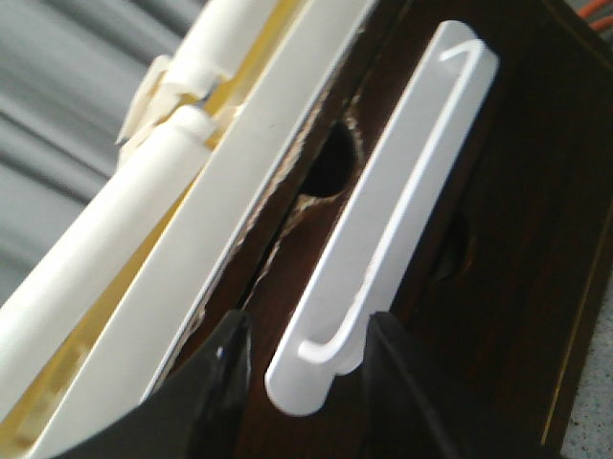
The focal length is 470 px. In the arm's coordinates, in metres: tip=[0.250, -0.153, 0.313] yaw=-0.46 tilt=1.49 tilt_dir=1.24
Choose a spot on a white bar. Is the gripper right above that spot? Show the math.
White bar: at (402, 182)
Going straight down, the gripper lands at: (305, 344)
Gap right in the picture: about 0.019 m
Gap up in the picture: about 0.104 m
Picture right, in the arm's axes = (cos(yaw), sin(yaw)) = (cos(-0.46), sin(-0.46)) = (0.896, -0.444)
Picture up, in the arm's axes = (-sin(yaw), cos(yaw)) = (0.444, 0.896)
Move = gap right * picture right + gap up * picture up = 0.019 * (0.896, -0.444) + 0.104 * (0.444, 0.896) = (0.063, 0.085) m
Target = tip + move = (0.250, -0.153) + (0.063, 0.085) = (0.313, -0.068) m
Length of the move = sqrt(0.063^2 + 0.085^2) = 0.106 m
Lined up (within 0.02 m)? 0.106 >= 0.02, so no
